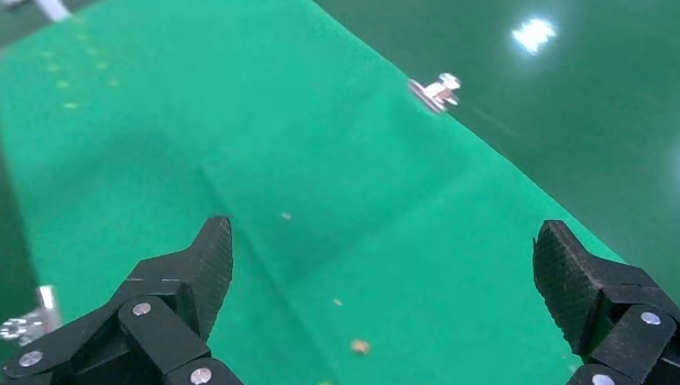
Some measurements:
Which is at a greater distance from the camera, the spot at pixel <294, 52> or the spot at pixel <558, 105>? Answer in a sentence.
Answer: The spot at pixel <294, 52> lies farther out.
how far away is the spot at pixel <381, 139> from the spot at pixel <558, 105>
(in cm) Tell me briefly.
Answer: Looks like 23.4 cm.
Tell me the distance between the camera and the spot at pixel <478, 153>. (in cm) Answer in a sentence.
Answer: The depth is 60.1 cm.
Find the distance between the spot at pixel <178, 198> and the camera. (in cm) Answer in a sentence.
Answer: It's about 68.6 cm away.
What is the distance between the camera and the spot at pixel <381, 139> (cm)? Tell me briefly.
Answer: Estimated at 66.3 cm.
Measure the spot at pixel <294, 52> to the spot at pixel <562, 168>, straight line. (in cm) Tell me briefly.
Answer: Around 47.0 cm.
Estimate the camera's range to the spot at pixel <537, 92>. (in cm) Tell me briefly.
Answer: 63.0 cm.
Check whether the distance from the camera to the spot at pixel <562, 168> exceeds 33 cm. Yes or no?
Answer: yes
